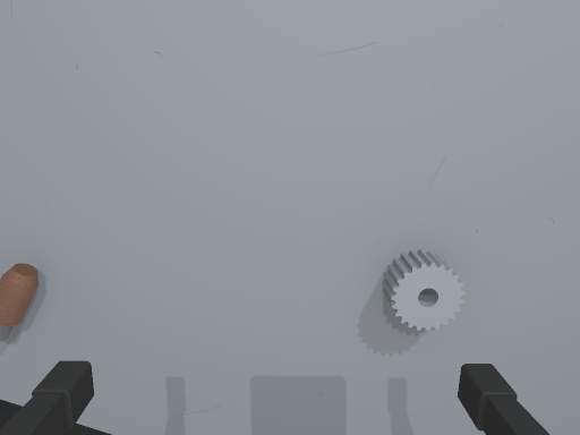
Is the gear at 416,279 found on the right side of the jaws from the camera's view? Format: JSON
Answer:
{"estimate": true}
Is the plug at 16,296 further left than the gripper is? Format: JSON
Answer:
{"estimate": true}
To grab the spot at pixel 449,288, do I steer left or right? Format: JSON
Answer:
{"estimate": "right"}
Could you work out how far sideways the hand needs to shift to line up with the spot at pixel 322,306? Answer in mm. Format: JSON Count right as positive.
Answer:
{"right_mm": 23}
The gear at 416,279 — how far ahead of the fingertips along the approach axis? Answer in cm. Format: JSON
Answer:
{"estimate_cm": 8.2}
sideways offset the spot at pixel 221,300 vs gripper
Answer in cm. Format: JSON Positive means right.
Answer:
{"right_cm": -3.2}
